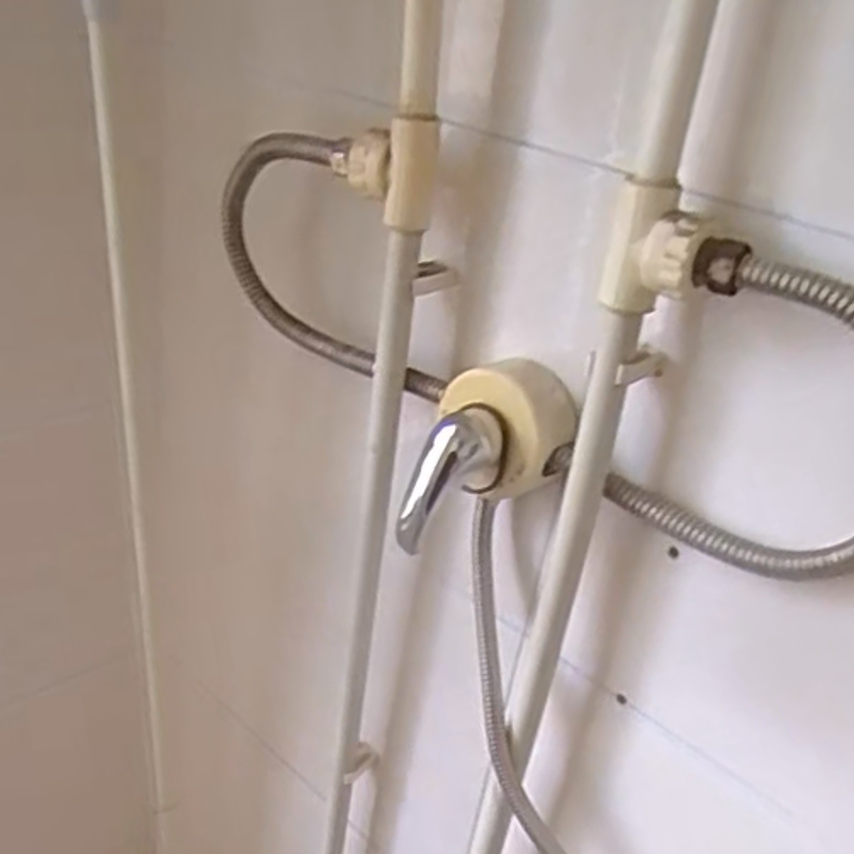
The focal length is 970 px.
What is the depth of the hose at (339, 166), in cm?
63.7
